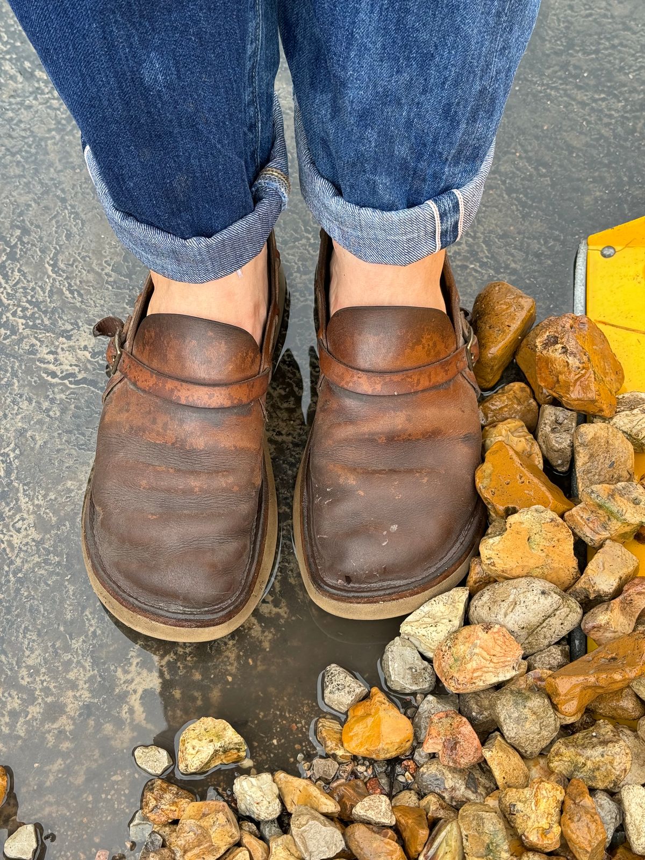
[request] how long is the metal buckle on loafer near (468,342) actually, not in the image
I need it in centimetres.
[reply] 3cm
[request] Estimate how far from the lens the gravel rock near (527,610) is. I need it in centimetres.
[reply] 61cm
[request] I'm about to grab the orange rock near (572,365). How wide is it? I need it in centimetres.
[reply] 7cm
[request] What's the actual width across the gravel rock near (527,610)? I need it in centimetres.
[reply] 6cm
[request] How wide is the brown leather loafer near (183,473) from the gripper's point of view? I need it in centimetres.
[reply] 10cm
